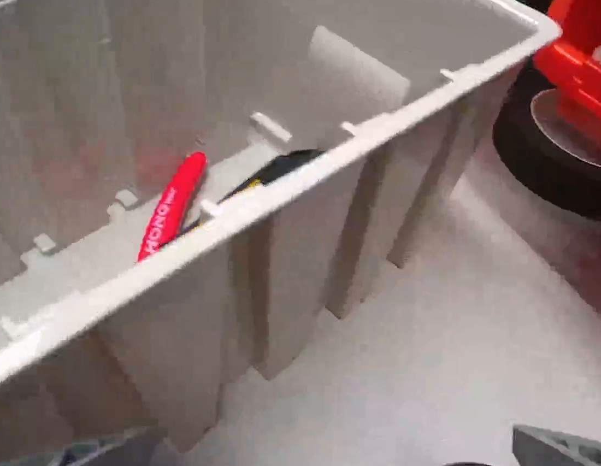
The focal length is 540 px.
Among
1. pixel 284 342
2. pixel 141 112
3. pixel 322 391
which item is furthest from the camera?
pixel 141 112

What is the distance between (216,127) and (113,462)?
0.204 meters

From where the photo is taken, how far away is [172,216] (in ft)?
0.782

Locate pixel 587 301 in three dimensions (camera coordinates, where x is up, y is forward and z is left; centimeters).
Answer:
(-3.3, 25.7, -14.7)

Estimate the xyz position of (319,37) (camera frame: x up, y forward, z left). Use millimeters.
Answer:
(87, 239, -8)

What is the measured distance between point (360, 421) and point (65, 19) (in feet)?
0.605

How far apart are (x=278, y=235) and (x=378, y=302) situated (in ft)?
0.425

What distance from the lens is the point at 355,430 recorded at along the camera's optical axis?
20.2cm

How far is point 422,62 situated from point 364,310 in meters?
0.108

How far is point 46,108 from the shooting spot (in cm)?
19.9

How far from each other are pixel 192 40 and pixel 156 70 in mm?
21

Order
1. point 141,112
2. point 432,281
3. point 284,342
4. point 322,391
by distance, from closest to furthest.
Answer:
point 284,342 → point 322,391 → point 141,112 → point 432,281

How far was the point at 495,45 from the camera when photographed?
0.593ft

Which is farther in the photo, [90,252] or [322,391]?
[90,252]

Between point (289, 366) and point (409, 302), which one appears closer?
point (289, 366)

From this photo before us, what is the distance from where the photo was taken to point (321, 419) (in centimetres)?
20.3

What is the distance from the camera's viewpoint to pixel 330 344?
22.6 centimetres

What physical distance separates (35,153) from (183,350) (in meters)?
0.119

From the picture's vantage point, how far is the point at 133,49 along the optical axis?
21.5 centimetres

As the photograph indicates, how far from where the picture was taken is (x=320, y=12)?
232 mm

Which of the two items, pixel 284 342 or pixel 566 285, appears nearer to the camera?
pixel 284 342

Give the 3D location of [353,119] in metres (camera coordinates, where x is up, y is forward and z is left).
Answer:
(0.052, 0.244, -0.024)

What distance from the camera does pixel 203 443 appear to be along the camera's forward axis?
0.632 feet
